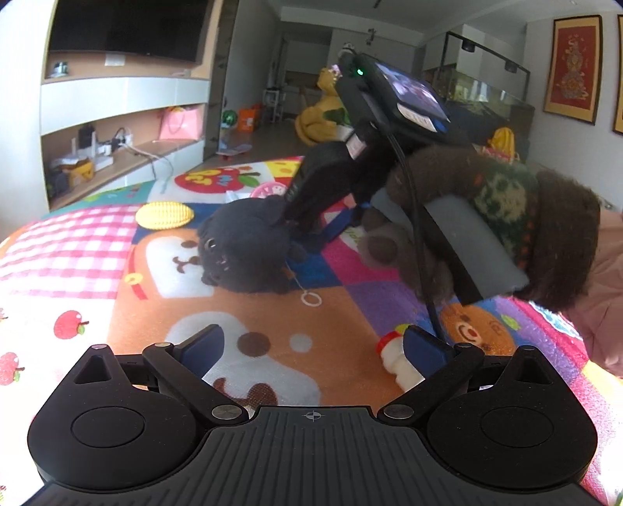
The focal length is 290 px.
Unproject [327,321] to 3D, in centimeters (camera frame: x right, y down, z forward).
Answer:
(1.2, 4.9, 21.8)

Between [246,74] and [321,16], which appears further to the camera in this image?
[321,16]

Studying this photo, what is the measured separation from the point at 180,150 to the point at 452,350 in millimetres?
2081

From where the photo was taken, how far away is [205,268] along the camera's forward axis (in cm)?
20.2

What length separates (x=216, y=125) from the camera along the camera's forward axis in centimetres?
238.7

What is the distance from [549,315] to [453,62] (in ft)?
13.060

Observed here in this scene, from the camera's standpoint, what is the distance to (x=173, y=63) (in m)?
1.545

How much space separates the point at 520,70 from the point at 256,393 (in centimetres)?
325.8

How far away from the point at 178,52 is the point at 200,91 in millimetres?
409

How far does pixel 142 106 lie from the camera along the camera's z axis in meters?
1.240

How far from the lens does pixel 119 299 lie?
192mm

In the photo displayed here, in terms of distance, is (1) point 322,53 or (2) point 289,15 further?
(1) point 322,53

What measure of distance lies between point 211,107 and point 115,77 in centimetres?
135.7

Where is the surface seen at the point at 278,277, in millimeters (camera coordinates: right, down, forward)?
(-25, 16, 219)

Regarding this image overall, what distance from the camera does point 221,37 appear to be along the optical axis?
6.229ft

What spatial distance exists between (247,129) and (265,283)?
4.160 metres

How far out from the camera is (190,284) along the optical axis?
22.7 cm

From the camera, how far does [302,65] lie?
484.4 cm

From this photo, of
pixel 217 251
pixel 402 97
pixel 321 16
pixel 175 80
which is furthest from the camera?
pixel 321 16

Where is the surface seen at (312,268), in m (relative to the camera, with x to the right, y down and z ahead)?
(0.001, 0.011, 0.278)

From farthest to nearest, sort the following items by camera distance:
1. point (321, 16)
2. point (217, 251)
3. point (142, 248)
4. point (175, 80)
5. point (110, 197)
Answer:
point (321, 16), point (175, 80), point (110, 197), point (142, 248), point (217, 251)

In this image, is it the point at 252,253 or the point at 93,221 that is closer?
the point at 252,253

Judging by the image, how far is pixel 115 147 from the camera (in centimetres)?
141.2
